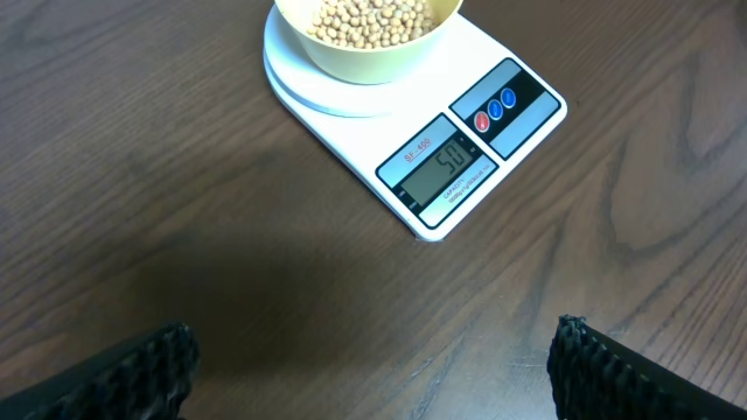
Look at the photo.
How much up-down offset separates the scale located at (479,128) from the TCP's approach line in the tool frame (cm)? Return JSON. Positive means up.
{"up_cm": 0.8}
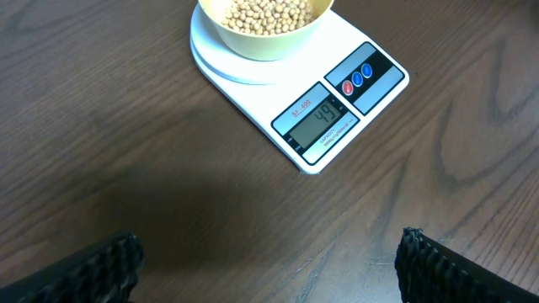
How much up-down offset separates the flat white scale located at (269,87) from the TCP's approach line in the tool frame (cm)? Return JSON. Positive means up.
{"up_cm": 1.3}
